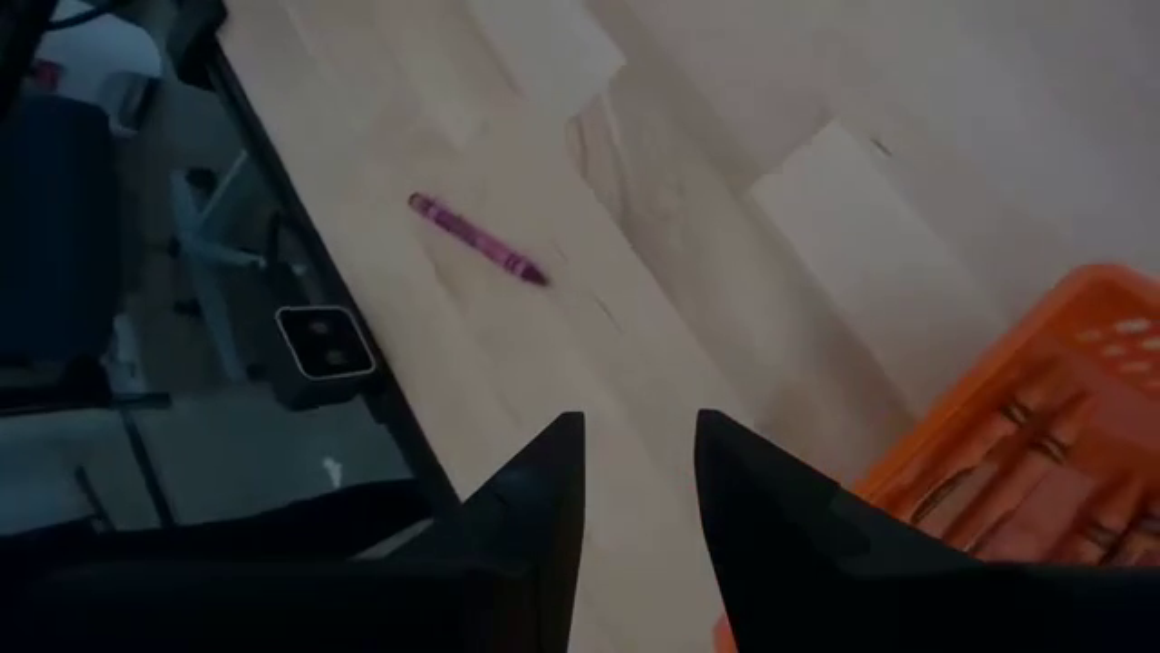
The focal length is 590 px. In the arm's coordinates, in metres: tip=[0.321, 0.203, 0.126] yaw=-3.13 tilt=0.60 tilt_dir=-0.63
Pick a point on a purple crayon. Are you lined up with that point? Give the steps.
Purple crayon: pixel (481, 242)
Going straight down, the gripper lands at: (780, 372)
Error right in the picture: about -0.142 m
Error up in the picture: about 0.058 m
Picture right, in the arm's axes = (cos(yaw), sin(yaw)) = (cos(-3.13), sin(-3.13)) = (-1.000, -0.012)
Picture up, in the arm's axes = (-sin(yaw), cos(yaw)) = (0.012, -1.000)
Move = error right * picture right + error up * picture up = -0.142 * (-1.000, -0.012) + 0.058 * (0.012, -1.000) = (0.143, -0.056) m
Goal = tip + move = (0.321, 0.203) + (0.143, -0.056) = (0.464, 0.147) m
Length of the move = sqrt(0.143^2 + (-0.056)^2) = 0.154 m
Lined up (within 0.02 m)? 0.154 >= 0.02, so no
